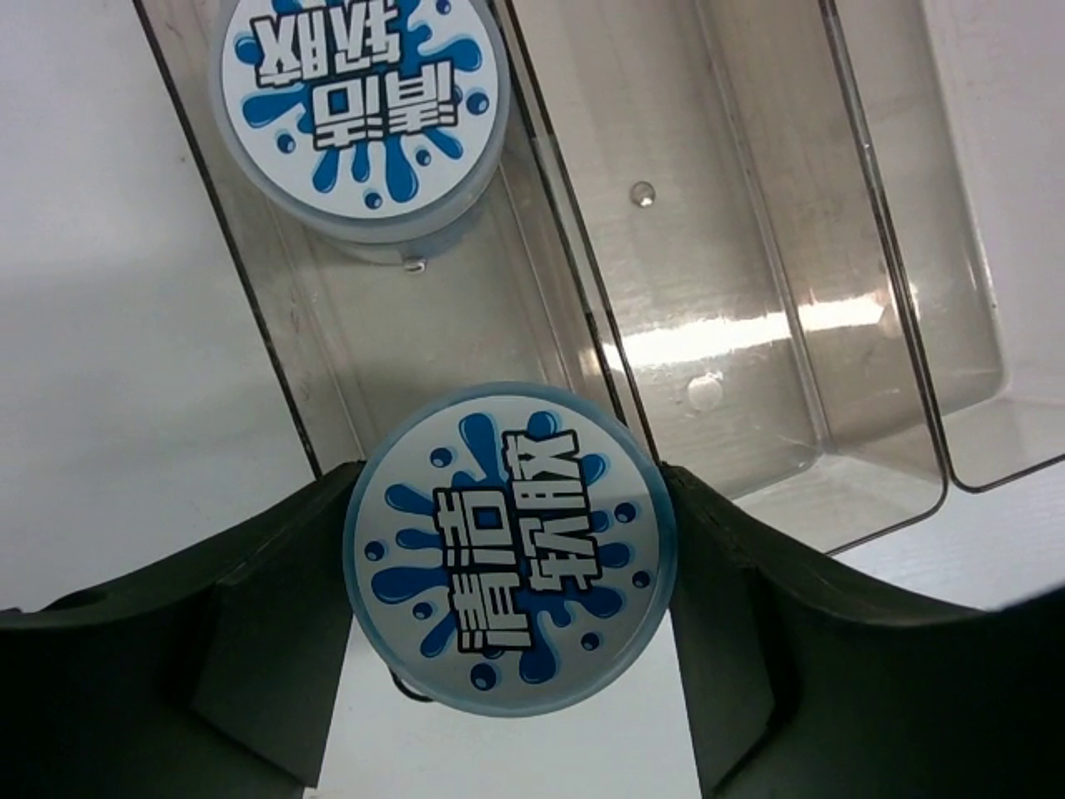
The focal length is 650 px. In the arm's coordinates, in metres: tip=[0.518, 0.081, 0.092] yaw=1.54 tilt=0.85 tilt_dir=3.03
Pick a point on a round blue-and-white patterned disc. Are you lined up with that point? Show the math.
Round blue-and-white patterned disc: pixel (511, 531)
Spot straight below the gripper: (509, 481)
Offset right in the image ~ -0.001 m
Offset up in the image ~ -0.006 m
Image right, in the arm's axes = (cos(yaw), sin(yaw)) = (cos(1.54), sin(1.54)) = (0.031, 1.000)
Image up, in the arm's axes = (-sin(yaw), cos(yaw)) = (-1.000, 0.031)
Move = offset right * image right + offset up * image up = -0.001 * (0.031, 1.000) + (-0.006) * (-1.000, 0.031) = (0.006, -0.001) m
Target = tip + move = (0.518, 0.081) + (0.006, -0.001) = (0.524, 0.080) m
Length of the move = sqrt(0.006**2 + (-0.001)**2) = 0.006 m
Lined up (within 0.02 m)? 0.006 < 0.02, so yes
